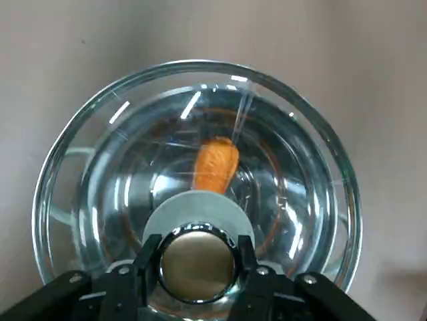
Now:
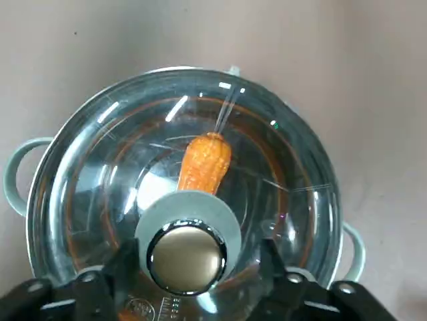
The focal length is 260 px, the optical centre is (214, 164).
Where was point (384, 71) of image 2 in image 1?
[368, 74]
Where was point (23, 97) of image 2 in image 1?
[34, 104]
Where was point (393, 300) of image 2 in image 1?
[375, 275]
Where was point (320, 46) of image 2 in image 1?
[312, 52]
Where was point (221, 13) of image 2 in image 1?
[222, 21]
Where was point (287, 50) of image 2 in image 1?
[282, 56]
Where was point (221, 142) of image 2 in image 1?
[231, 146]
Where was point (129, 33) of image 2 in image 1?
[135, 41]
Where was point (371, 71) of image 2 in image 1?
[357, 75]
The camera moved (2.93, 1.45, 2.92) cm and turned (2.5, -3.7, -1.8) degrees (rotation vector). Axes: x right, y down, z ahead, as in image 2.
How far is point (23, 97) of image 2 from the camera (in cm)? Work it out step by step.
In image 1: (34, 104)
Lens distortion: small
With the camera's turn undone = (34, 104) rotated by (-2.5, 3.7, 1.8) degrees = (61, 113)
Parallax in x = 61 - 23 = 38 px
Pixels from centre = 61 - 214 = -153 px
Depth = (focal length * move right - pixels from centre * move ahead) / parallax = (260 * 2.93 - (-153) * 2.92) / 38 = (761.8 - (-446.76)) / 38 = 1208.56 / 38 = 31.8 cm
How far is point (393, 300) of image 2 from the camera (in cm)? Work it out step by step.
In image 1: (375, 275)
Lens distortion: small
With the camera's turn undone = (375, 275) rotated by (-2.5, 3.7, 1.8) degrees = (399, 300)
Parallax in x = 399 - 393 = 6 px, too small to triangulate
Estimated depth ~ 35.4 cm
